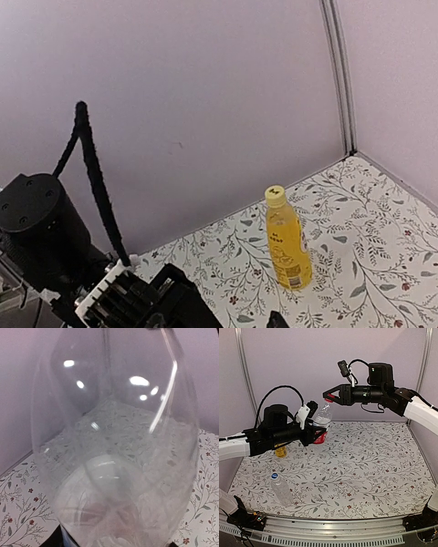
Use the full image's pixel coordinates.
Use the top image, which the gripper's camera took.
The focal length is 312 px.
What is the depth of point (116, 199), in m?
0.713
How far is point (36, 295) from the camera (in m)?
0.711
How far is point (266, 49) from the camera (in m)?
0.652
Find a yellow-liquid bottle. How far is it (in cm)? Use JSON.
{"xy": [287, 244], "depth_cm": 46.5}
